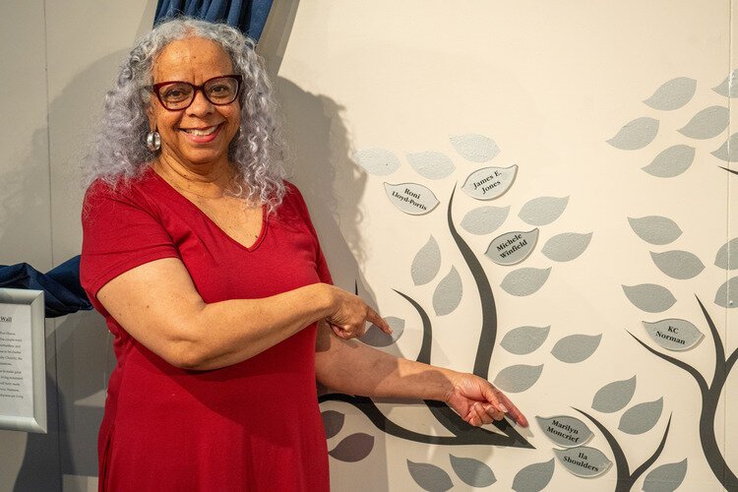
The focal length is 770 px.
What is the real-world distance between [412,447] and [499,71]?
122cm

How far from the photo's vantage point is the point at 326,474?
2.15 metres

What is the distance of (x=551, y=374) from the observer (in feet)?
7.82

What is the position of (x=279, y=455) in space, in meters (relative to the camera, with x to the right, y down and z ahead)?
(-0.23, 0.54, 1.97)

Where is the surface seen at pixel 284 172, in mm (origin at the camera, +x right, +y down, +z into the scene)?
(-250, -218, 2275)

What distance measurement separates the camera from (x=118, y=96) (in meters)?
2.02

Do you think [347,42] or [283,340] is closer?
[283,340]

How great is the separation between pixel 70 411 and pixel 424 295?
1.28 m

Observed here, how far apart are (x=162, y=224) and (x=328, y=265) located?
0.75 metres

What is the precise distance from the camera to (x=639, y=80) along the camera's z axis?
2262 mm

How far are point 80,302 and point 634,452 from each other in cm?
176

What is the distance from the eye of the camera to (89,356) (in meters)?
2.61

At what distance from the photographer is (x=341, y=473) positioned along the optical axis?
2543 mm

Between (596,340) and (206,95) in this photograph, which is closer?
(206,95)

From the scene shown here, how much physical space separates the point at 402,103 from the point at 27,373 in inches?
52.9

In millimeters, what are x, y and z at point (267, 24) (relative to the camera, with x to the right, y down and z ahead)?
(-324, -706, 2436)

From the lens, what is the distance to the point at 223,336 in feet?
5.75

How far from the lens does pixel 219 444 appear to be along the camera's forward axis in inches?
74.1

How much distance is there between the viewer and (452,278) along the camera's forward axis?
7.94ft

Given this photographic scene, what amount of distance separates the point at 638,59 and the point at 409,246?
2.89 feet

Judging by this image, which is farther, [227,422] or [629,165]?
[629,165]
